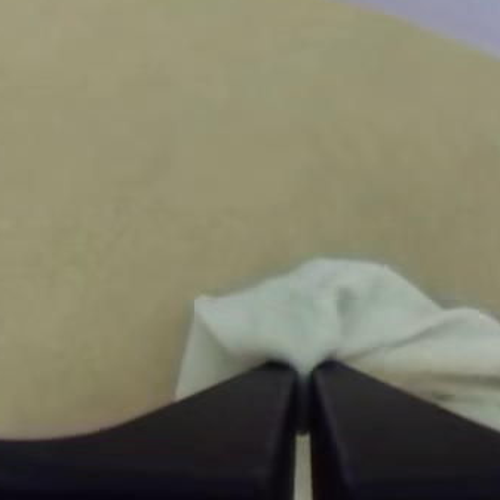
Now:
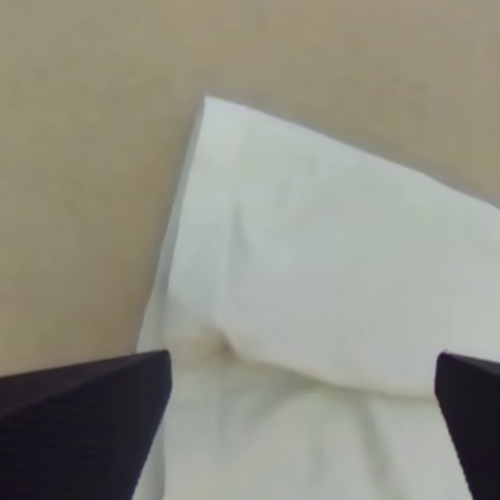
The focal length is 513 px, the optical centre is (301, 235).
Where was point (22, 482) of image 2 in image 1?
on the gripper
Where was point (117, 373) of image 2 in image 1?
on the gripper
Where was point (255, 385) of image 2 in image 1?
out of view
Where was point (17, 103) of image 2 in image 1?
out of view
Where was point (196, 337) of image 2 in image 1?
out of view
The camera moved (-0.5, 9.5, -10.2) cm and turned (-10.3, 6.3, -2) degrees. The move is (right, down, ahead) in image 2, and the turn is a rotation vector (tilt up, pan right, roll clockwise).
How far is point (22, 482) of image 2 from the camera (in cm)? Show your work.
Same point in image 1: it moves with the camera, so can't triangulate
Depth by eye ≈ 5.6 cm
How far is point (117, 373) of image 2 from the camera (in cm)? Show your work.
Same point in image 1: it moves with the camera, so can't triangulate
Depth by eye ≈ 8.4 cm
